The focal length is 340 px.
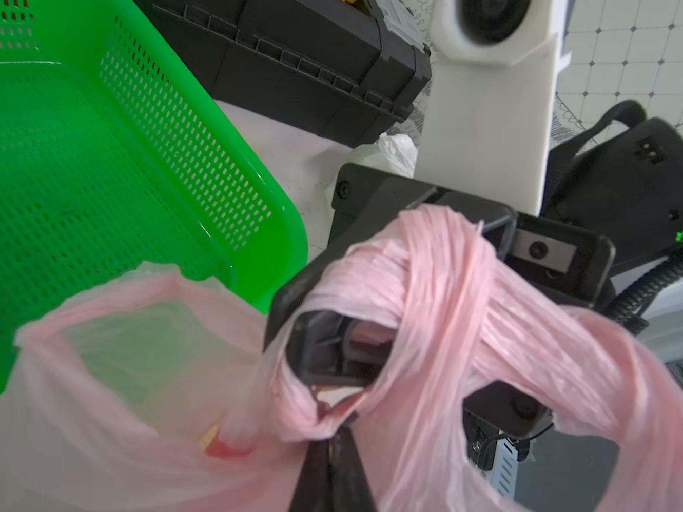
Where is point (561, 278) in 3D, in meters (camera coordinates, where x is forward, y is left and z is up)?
(0.118, -0.073, -0.007)

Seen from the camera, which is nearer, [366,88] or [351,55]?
[351,55]

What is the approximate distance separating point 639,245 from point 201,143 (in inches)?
13.73

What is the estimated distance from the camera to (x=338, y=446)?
8.3 centimetres

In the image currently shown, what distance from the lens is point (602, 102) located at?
1.804 feet

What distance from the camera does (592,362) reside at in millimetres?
85

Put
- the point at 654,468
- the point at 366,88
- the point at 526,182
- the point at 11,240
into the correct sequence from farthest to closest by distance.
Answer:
the point at 366,88
the point at 11,240
the point at 526,182
the point at 654,468

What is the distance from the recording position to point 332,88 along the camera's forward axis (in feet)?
1.590

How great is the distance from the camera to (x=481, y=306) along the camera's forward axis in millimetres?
84

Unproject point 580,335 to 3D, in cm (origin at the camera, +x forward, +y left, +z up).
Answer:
(8.5, -5.7, -1.8)

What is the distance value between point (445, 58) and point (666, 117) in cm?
61.6

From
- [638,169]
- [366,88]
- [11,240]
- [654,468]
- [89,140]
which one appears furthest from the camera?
[366,88]

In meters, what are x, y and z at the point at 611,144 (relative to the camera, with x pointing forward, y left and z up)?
(0.167, -0.129, 0.050)

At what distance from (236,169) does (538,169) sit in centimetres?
28.5

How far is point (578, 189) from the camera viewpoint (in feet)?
0.553

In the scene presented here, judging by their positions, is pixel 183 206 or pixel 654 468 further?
pixel 183 206

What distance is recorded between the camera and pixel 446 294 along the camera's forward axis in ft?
0.277

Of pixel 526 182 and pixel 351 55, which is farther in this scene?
pixel 351 55

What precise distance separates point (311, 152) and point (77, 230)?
338 millimetres

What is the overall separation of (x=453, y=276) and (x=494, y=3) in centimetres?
8.0

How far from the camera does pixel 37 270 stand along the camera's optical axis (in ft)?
0.888

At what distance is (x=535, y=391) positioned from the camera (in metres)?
0.090

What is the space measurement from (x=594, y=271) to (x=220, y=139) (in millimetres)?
317
